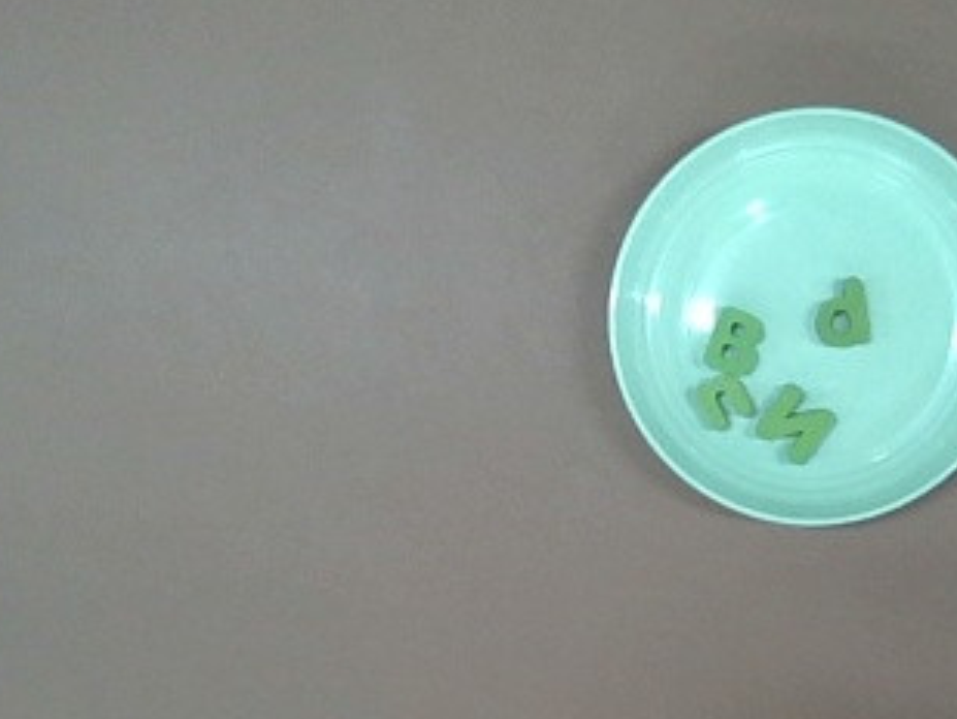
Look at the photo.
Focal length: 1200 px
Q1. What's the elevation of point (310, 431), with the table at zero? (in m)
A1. 0.000 m.

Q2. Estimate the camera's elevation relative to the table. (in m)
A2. 0.616 m.

